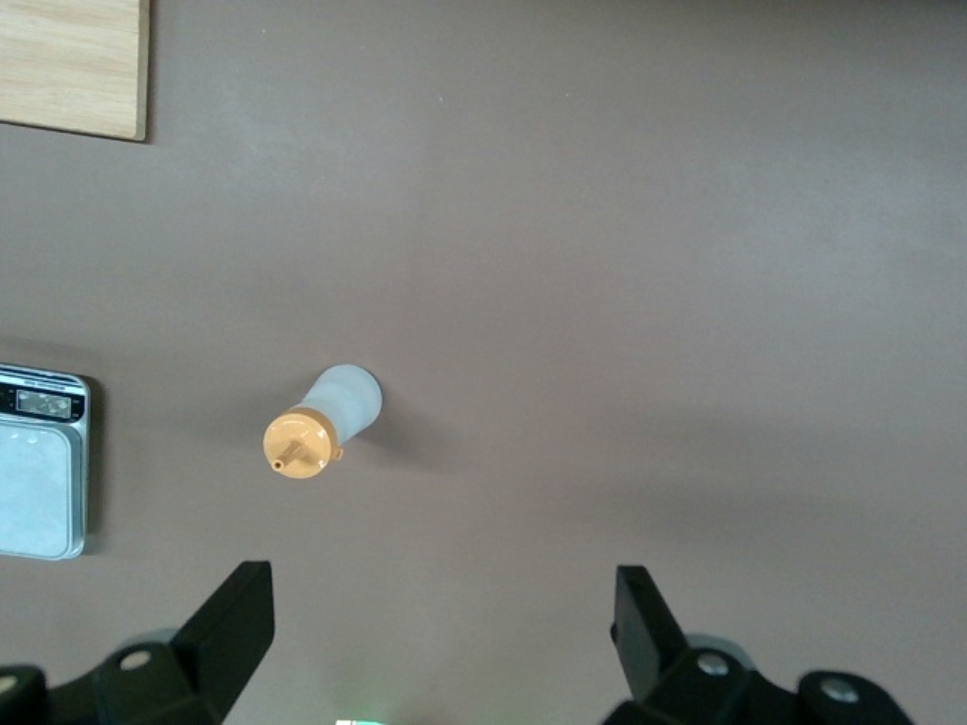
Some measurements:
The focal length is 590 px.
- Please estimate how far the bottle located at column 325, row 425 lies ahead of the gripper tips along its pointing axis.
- Roughly 28.7cm.
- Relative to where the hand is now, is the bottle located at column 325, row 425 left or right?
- It's left for the bottle located at column 325, row 425.
